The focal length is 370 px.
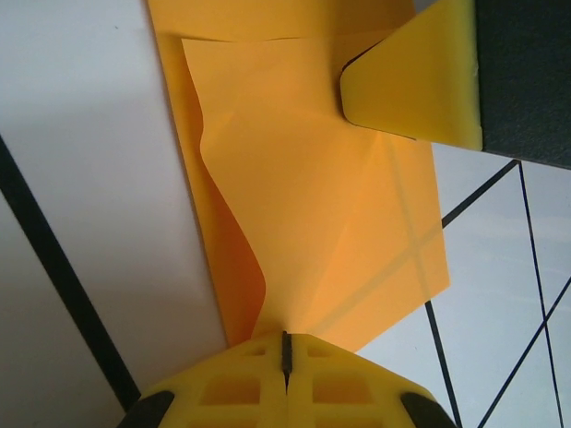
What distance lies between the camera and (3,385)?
0.061 meters

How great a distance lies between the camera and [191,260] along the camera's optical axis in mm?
81

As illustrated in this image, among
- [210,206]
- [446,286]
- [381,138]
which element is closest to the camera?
[210,206]

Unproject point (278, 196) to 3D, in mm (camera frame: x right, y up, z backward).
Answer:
(-2, 5, -95)

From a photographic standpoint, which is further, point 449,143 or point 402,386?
point 449,143

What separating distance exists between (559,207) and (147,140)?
248 mm

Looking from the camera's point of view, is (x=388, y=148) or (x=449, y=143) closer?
(x=449, y=143)

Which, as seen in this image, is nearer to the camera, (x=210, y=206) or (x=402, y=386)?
(x=402, y=386)

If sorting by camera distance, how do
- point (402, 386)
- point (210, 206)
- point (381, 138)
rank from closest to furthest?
point (402, 386)
point (210, 206)
point (381, 138)

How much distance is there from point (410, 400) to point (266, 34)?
87mm

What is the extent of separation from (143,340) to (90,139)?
42 mm

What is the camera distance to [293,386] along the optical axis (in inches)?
2.53

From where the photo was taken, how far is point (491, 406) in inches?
6.78

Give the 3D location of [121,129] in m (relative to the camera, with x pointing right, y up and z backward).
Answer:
(-0.033, 0.017, -0.072)

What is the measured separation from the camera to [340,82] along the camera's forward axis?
10.4 cm

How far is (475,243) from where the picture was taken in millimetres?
160

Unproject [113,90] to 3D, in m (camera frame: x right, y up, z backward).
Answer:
(-0.034, 0.024, -0.071)

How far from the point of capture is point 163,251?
0.078m

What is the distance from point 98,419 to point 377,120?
3.68 inches

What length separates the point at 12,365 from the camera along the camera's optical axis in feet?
0.203

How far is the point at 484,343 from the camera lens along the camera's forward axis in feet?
0.547

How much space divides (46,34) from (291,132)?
0.184ft

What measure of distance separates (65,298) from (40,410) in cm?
2.0
